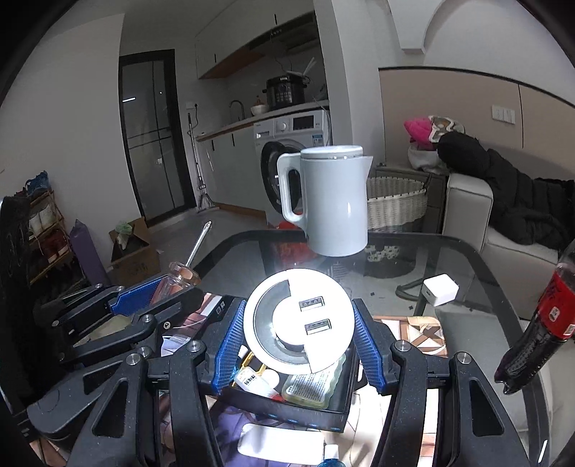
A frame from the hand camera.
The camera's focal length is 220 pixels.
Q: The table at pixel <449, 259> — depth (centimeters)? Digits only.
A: 40.4
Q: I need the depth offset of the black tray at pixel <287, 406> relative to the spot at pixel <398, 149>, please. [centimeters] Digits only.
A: -121.1
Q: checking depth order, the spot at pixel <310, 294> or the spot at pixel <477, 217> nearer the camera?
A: spot at pixel <310, 294>
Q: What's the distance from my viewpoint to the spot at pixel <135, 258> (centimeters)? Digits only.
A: 116.1
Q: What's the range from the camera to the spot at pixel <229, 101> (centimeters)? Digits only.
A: 220.2
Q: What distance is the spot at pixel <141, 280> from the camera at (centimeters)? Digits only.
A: 124.6
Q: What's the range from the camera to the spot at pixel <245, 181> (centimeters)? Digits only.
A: 190.5
